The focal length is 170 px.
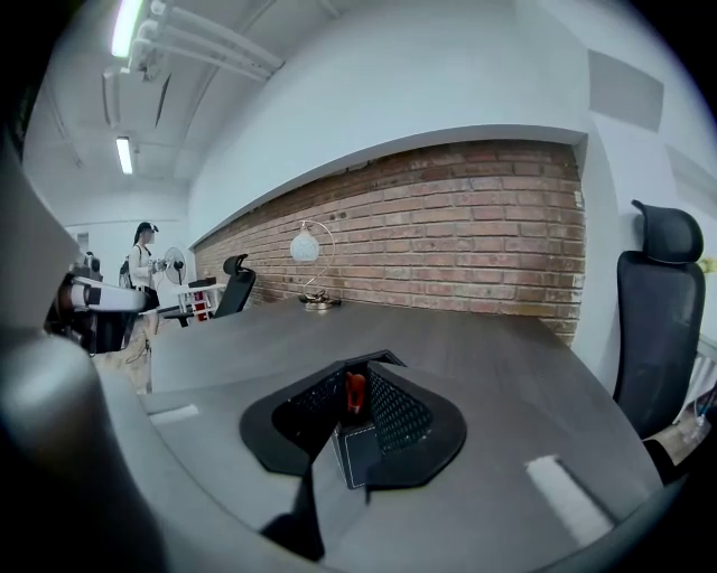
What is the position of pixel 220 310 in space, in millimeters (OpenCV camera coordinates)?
(-1119, 243, 1121)

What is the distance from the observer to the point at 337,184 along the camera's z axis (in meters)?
0.814

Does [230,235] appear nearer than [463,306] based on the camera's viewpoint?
No

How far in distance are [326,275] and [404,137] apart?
749 millimetres

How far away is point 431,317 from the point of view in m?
0.580

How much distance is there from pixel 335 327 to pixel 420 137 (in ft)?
2.423

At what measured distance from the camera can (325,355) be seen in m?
0.382

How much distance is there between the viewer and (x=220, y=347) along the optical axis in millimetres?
392

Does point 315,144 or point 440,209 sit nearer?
point 440,209

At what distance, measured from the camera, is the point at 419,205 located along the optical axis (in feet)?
2.079

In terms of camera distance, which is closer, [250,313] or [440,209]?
[440,209]

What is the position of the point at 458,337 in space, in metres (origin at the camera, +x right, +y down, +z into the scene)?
(0.278, 0.160, 0.419)

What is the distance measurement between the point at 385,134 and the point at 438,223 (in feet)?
1.313

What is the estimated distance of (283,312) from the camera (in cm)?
70.2

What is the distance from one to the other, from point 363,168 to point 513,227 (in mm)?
692

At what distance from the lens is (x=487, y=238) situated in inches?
20.51

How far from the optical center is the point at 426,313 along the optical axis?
0.613m

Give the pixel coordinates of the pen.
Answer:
(354, 394)
